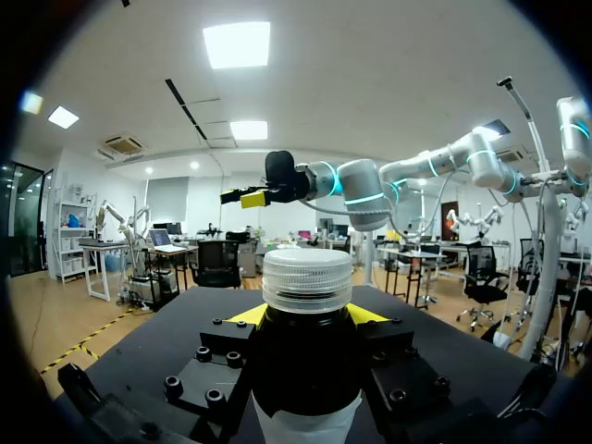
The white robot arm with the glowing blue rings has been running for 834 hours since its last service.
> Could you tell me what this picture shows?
A gripper holds a dark bottle with a white cap over a black table, with a white robot arm with glowing blue rings and a bright room of desks, chairs and other equipment behind it.
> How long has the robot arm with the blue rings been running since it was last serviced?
It has been running for 834 hours since its last service.
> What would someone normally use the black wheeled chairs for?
They are normally used for sitting at a desk while working.
> depth from camera for the point at (294,191)
Give it in cm. No need to be exact. Spell it out.
thirty-nine centimetres
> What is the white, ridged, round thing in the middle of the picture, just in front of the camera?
It is the screw cap of a dark bottle.
